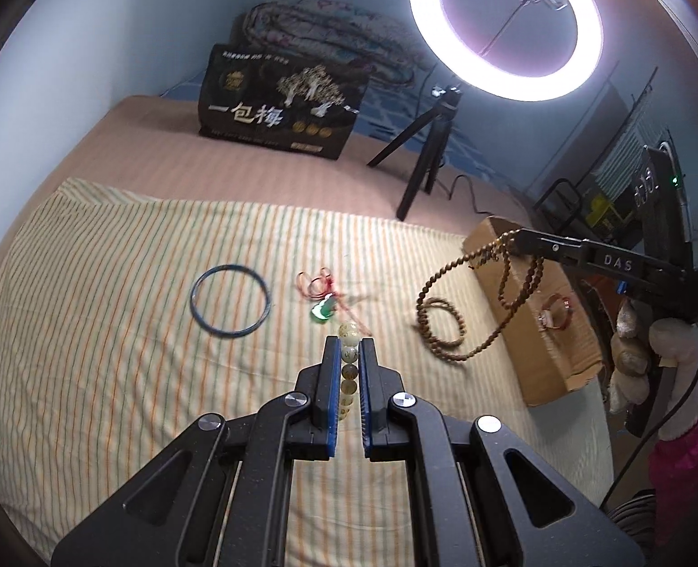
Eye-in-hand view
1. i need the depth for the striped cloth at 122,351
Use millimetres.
It's roughly 156 mm from the lens.
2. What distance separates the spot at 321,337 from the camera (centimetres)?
It's roughly 23.2 cm from the lens.
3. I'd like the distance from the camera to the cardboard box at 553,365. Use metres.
The camera is 0.227 m from the cardboard box at 553,365.
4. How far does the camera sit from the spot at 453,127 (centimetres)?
I'd say 96.0 cm.
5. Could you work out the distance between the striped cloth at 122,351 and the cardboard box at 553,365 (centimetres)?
That's roughly 40.1 cm.
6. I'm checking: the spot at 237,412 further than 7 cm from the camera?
yes
